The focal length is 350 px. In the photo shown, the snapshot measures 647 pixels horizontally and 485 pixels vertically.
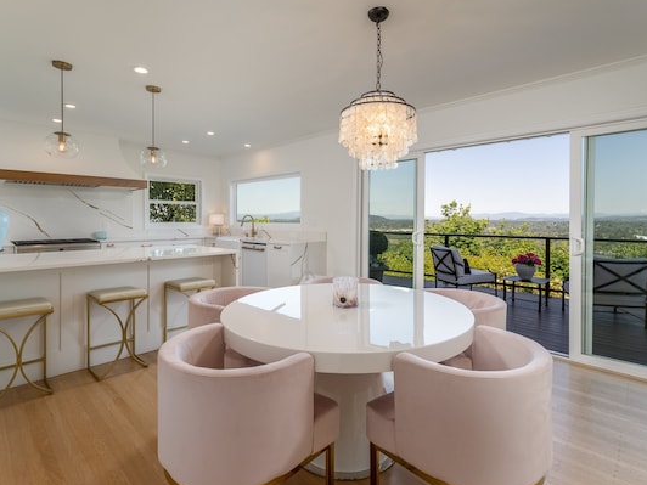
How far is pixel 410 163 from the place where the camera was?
406 cm

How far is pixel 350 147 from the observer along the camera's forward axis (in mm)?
2203

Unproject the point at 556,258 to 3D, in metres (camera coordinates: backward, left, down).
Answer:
(-5.26, -3.52, 0.24)

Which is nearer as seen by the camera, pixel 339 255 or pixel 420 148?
pixel 420 148

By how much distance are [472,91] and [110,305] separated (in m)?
3.77

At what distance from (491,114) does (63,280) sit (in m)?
3.98

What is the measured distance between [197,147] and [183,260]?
3213mm

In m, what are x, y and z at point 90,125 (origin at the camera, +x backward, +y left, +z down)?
(-4.67, 3.06, -1.53)

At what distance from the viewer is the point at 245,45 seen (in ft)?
8.26

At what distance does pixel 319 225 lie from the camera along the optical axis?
5.03 m

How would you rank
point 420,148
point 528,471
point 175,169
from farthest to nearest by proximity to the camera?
point 175,169, point 420,148, point 528,471

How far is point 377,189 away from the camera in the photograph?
442 cm

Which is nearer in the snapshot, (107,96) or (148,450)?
(148,450)

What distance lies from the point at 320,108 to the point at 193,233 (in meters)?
3.68

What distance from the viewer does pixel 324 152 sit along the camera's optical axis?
4895 millimetres

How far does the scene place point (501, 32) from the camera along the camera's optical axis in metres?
2.28

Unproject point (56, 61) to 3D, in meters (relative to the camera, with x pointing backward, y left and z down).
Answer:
(-2.78, 2.08, -1.41)

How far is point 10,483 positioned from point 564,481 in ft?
8.22

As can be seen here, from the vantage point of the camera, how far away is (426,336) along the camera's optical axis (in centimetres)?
141

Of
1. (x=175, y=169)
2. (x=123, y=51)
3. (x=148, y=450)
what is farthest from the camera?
(x=175, y=169)

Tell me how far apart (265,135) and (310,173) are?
0.86 metres

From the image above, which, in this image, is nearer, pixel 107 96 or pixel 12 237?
pixel 107 96

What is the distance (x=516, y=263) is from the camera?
4.62 metres
